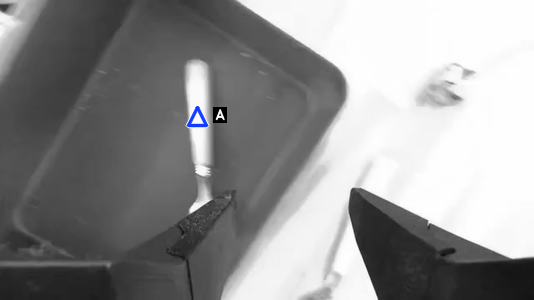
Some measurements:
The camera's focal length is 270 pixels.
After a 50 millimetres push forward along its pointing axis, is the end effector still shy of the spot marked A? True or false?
True.
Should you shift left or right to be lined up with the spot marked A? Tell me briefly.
Hmm, left.
